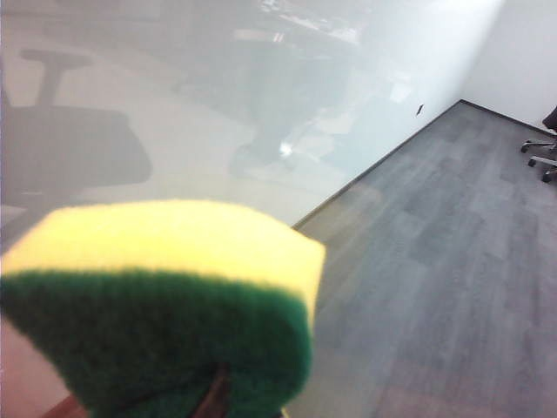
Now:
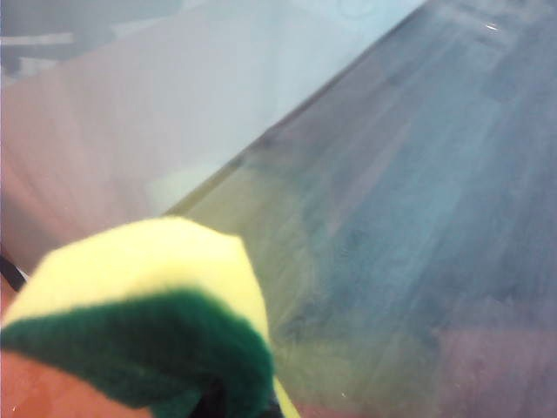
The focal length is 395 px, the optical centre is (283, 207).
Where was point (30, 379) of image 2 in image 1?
out of view
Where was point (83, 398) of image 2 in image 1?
out of view
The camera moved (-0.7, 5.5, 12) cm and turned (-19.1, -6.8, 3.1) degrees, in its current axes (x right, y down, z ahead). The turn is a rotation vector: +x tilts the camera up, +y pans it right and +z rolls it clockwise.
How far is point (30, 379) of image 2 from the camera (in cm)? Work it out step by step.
Same point in image 1: out of view, so can't triangulate
Depth by eye ≈ 24.1 cm
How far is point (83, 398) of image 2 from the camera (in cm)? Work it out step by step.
Same point in image 1: out of view, so can't triangulate
Depth by eye ≈ 24.0 cm
